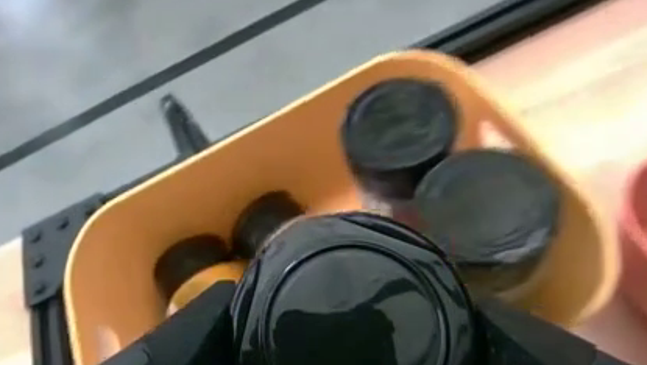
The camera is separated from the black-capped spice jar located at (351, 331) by nine centimetres.
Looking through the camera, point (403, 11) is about one hundred sixty-five centimetres away.
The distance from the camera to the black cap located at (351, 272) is nine centimetres.
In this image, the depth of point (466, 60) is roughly thirty-four centimetres.
